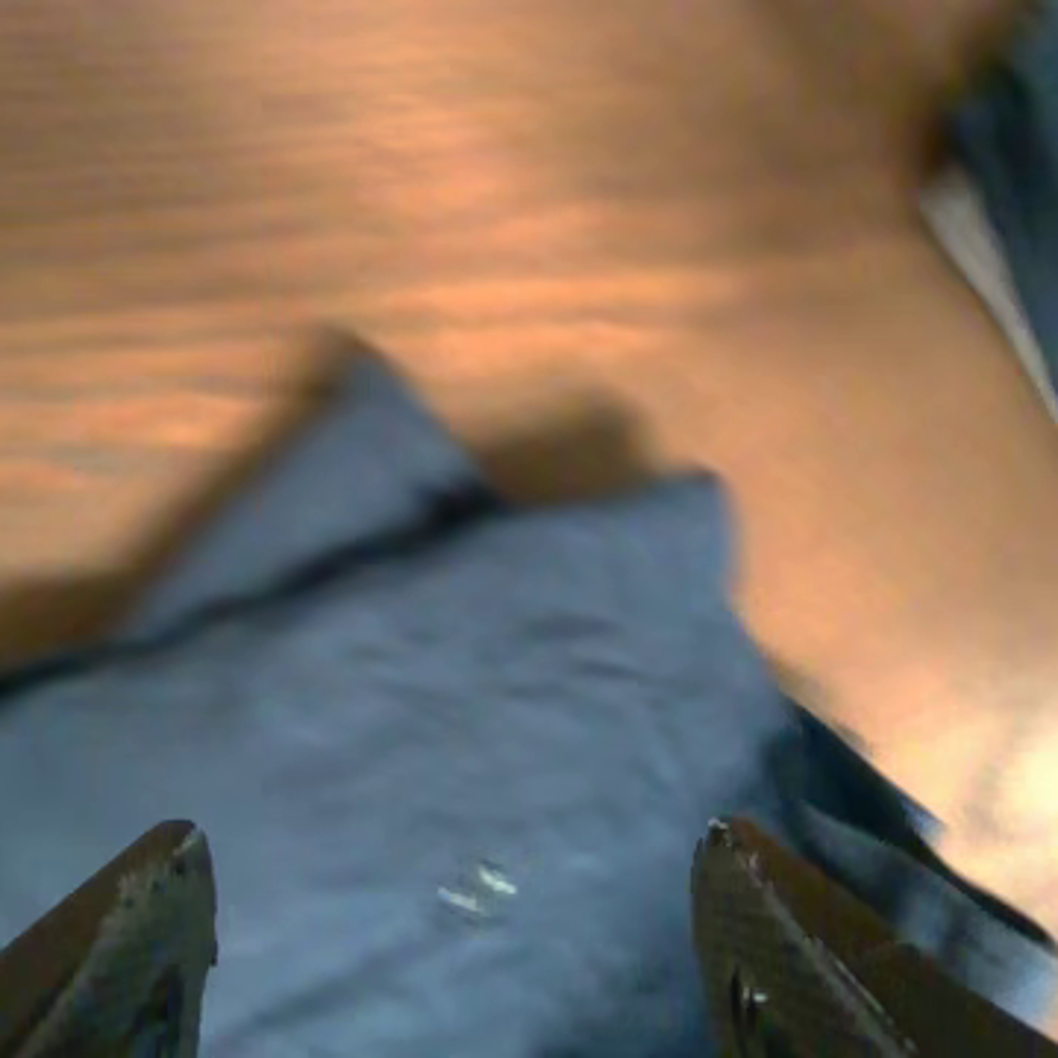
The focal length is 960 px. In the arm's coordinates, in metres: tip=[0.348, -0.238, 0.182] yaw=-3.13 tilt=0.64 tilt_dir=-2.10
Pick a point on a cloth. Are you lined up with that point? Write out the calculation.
Cloth: pixel (433, 689)
Spot straight below the gripper: (225, 709)
Offset right in the picture ≈ 0.055 m
Offset up in the picture ≈ 0.004 m
Picture right, in the arm's axes = (cos(yaw), sin(yaw)) = (cos(-3.13), sin(-3.13)) = (-1.000, -0.012)
Picture up, in the arm's axes = (-sin(yaw), cos(yaw)) = (0.012, -1.000)
Move = offset right * picture right + offset up * picture up = 0.055 * (-1.000, -0.012) + 0.004 * (0.012, -1.000) = (-0.055, -0.005) m
Goal = tip + move = (0.348, -0.238) + (-0.055, -0.005) = (0.293, -0.243) m
Distance to move = sqrt((-0.055)^2 + (-0.005)^2) = 0.055 m
Lined up (within 0.02 m)? 0.055 >= 0.02, so no
